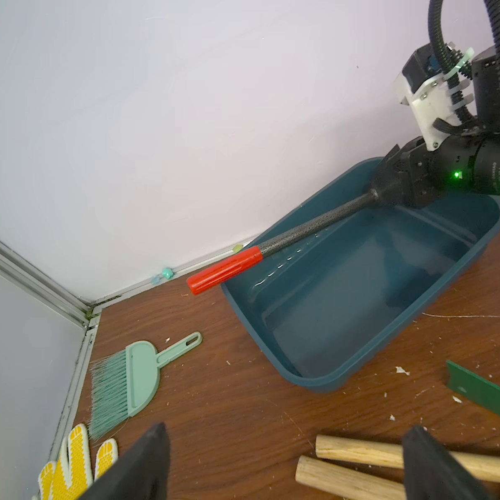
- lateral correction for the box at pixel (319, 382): right
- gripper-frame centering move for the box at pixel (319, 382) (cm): right 4 and down 13
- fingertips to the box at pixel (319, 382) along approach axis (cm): 14
